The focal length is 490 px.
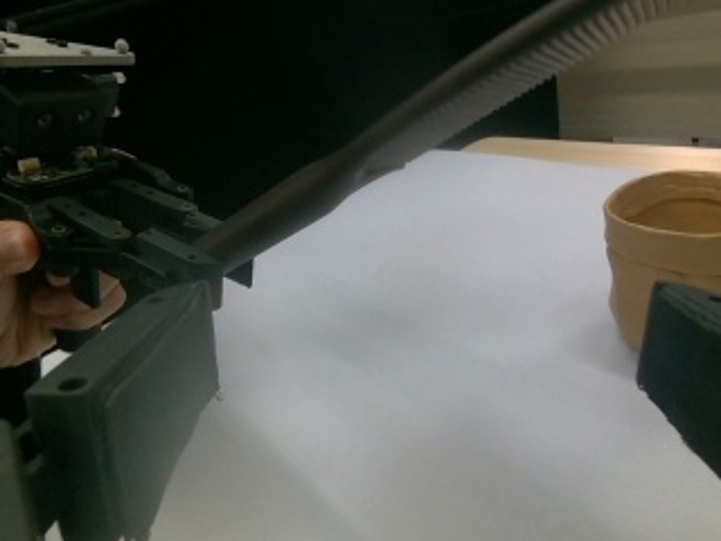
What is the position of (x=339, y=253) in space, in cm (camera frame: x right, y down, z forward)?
(-2.0, -1.6, 46.8)

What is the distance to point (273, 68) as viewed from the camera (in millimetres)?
1318

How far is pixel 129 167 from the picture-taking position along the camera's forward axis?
253 millimetres

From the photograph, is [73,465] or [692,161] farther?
[692,161]

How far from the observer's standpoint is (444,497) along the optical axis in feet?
0.712

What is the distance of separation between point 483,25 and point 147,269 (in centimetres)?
135.5

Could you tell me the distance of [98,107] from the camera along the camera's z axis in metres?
0.228

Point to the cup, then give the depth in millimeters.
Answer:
(695, 246), 192 millimeters

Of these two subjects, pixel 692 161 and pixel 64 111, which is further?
pixel 692 161

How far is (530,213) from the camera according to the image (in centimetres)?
41.1

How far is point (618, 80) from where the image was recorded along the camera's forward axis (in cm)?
144.8

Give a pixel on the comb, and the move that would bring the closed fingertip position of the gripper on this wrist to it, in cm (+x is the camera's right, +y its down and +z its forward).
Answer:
(413, 111), offset (0.1, -5.1, 2.4)

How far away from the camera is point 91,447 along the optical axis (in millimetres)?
61

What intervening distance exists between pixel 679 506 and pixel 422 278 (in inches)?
8.99

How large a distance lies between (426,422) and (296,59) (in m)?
1.292

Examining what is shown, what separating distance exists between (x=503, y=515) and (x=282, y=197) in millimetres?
157

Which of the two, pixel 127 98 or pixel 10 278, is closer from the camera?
pixel 10 278

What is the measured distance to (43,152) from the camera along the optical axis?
224 millimetres

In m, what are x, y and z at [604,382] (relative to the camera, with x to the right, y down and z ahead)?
(0.123, 0.056, 0.240)
